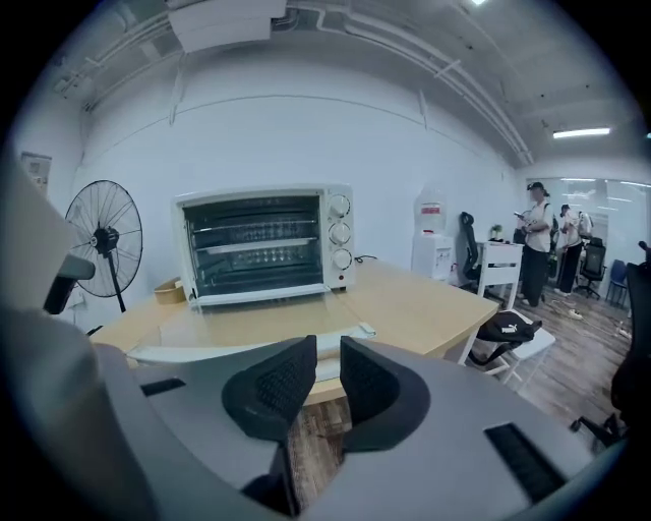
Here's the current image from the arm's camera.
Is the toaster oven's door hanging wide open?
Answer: No, the glass door looks closed.
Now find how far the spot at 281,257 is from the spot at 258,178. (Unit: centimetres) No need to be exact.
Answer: Roughly 101 centimetres.
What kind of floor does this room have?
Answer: Wood-look plank flooring.
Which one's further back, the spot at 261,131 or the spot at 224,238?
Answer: The spot at 261,131.
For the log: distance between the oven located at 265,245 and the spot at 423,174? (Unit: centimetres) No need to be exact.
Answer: Roughly 180 centimetres.
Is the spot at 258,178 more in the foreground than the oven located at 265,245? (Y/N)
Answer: N.
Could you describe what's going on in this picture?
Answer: A wide, fisheye view shows a white toaster oven on a light wooden table, with the dark jaws of a gripper in front of it. A black fan stands to the left against a white wall, and a water dispenser is to the right. Farther back, someone in a cap stands near office chairs, with what looks like a reflection in the glass behind.
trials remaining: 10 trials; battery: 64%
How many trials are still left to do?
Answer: There are 10 trials remaining.
